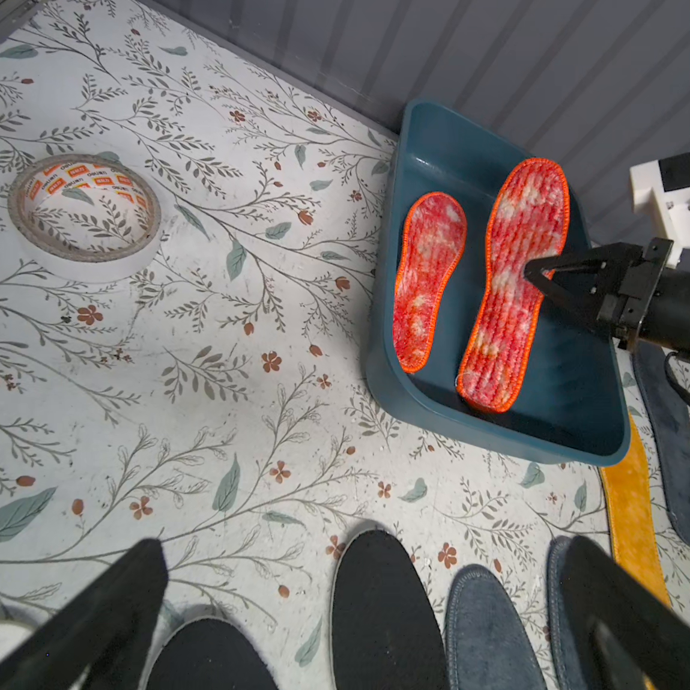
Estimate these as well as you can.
the tape roll located at (83, 208) L-R distance from jaws	Left by 21.1 cm.
the red-orange insole located at (432, 230) offset left or right of the jaws	Right by 7.7 cm.
the red-orange insole located at (432, 230) along-axis distance ahead of gripper	37.8 cm.
